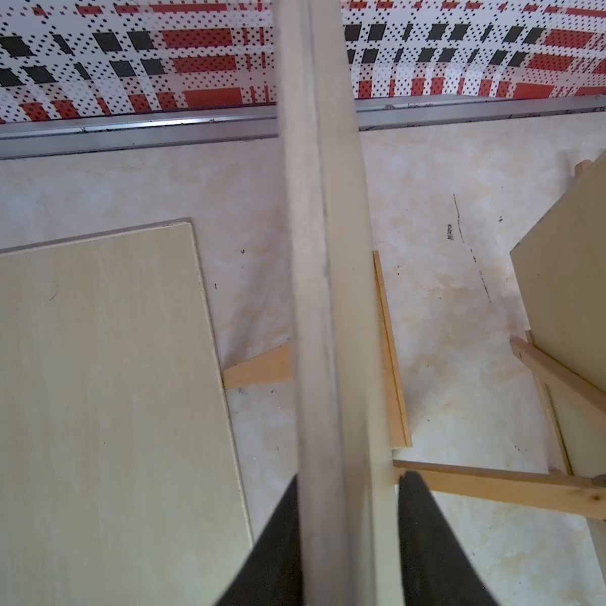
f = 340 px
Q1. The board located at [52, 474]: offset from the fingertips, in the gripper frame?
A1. left: 28.0 centimetres / down: 19.1 centimetres / forward: 15.2 centimetres

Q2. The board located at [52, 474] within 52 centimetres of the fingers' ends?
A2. yes

